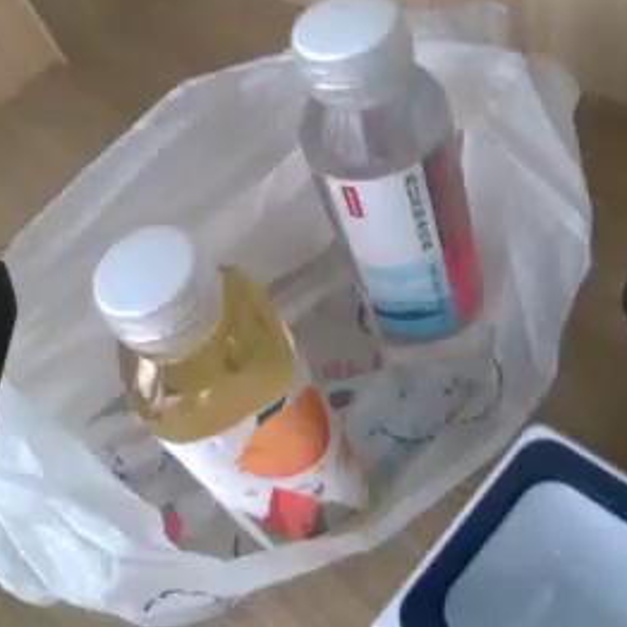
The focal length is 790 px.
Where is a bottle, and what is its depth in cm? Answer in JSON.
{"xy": [223, 393], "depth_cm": 27.8}
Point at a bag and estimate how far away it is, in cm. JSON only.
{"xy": [106, 534], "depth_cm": 31.8}
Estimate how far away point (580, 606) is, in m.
0.285
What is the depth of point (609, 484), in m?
0.310
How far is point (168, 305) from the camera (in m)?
0.255
